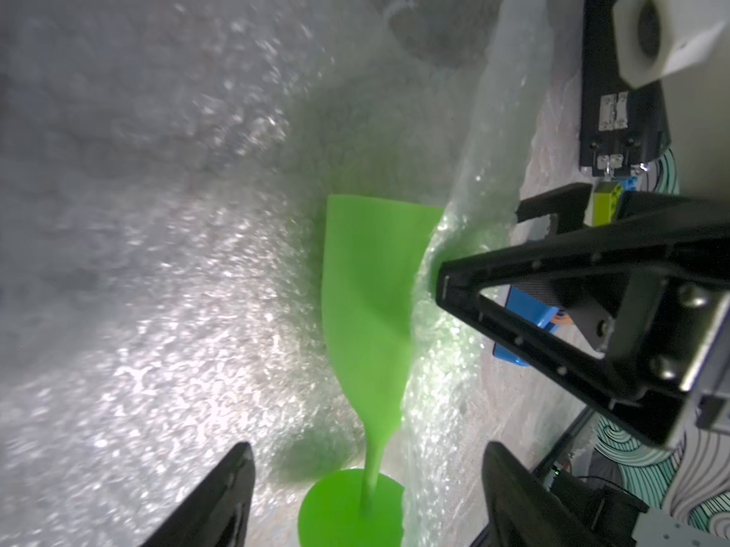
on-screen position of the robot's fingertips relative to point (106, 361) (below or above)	below
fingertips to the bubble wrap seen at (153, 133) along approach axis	5.9 cm
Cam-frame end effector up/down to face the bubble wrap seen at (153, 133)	up
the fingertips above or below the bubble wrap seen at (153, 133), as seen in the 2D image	below
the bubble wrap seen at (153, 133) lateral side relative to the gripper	left
